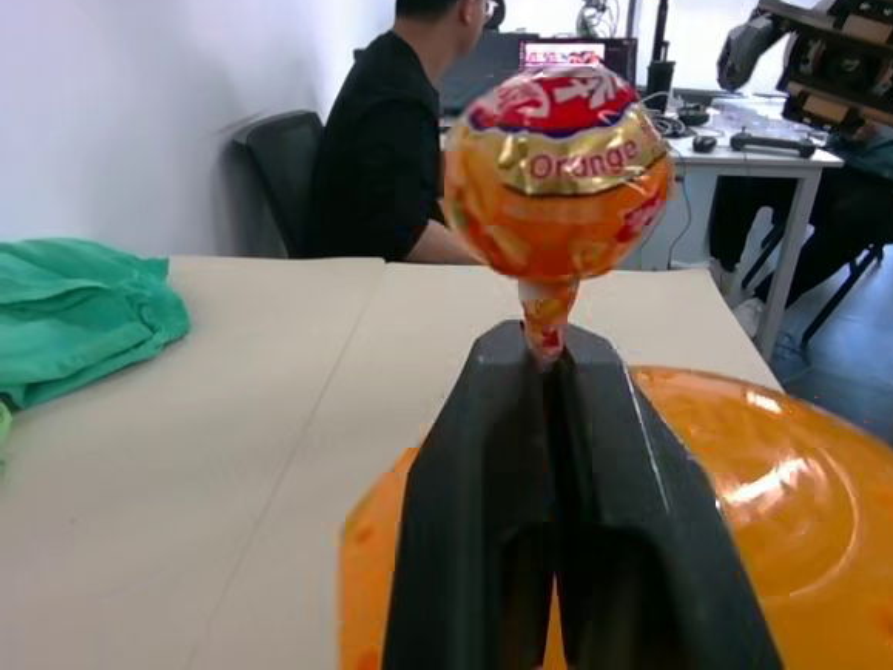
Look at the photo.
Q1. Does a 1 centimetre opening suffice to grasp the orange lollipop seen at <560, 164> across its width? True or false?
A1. false

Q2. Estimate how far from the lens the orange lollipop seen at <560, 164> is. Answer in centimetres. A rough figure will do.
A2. 7 centimetres

